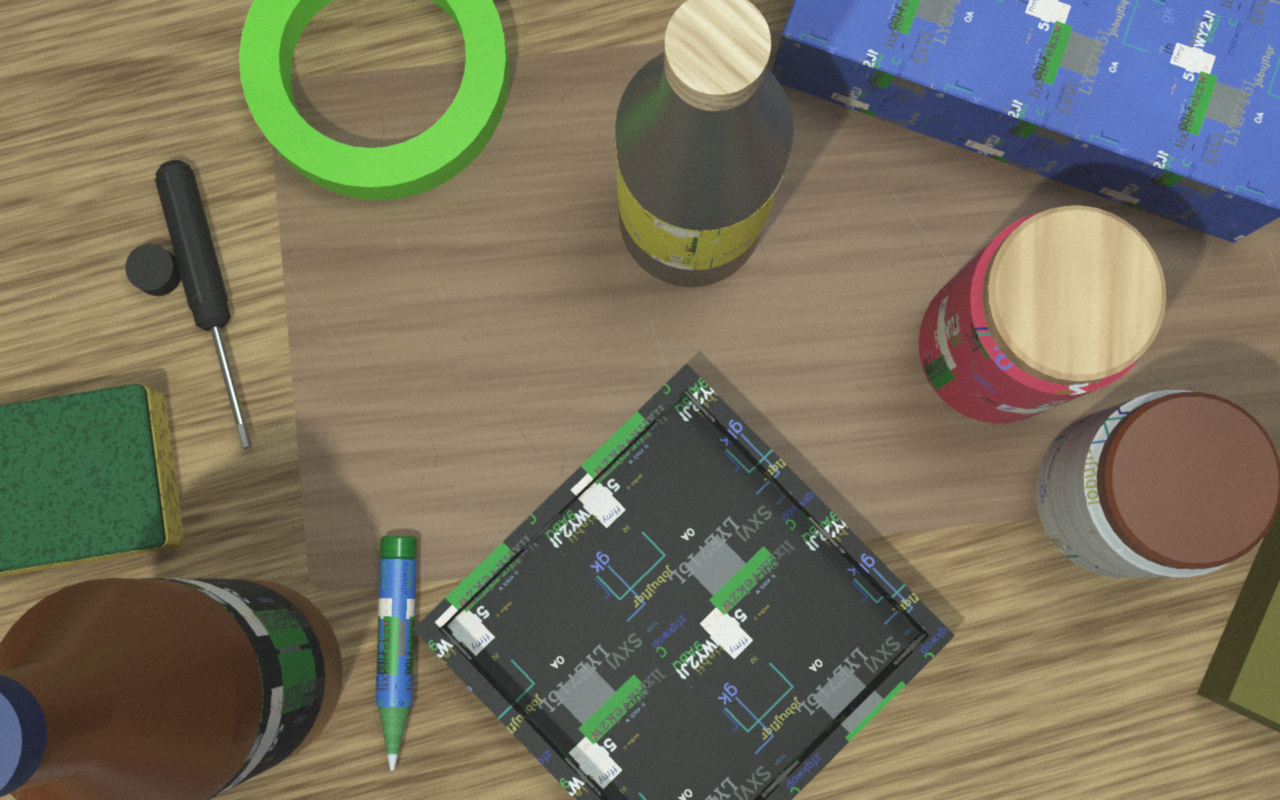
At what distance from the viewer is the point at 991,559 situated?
700 millimetres

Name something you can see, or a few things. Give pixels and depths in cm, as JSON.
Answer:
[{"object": "tray", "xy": [684, 617], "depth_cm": 69.4}, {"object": "screwdriver", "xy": [199, 268], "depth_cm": 69.7}]

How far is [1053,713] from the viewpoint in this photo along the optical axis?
2.277ft

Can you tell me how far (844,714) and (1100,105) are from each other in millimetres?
256

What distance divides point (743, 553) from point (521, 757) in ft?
0.398

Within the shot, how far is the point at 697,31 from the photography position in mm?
485

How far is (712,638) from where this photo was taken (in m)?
0.693

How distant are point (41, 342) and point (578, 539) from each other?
0.236 m

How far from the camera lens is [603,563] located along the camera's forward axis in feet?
2.284

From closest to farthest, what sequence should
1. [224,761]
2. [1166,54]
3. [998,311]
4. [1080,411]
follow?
[224,761] → [998,311] → [1166,54] → [1080,411]

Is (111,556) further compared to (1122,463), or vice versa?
(111,556)

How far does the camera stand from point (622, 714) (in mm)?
690

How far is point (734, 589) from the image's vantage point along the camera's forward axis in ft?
2.280

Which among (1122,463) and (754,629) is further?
(754,629)

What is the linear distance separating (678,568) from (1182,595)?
0.206 meters

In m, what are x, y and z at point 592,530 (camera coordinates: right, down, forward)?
(-0.019, 0.053, 0.697)

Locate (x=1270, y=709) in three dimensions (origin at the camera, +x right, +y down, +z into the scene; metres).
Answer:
(0.241, 0.118, 0.657)

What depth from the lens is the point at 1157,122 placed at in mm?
657
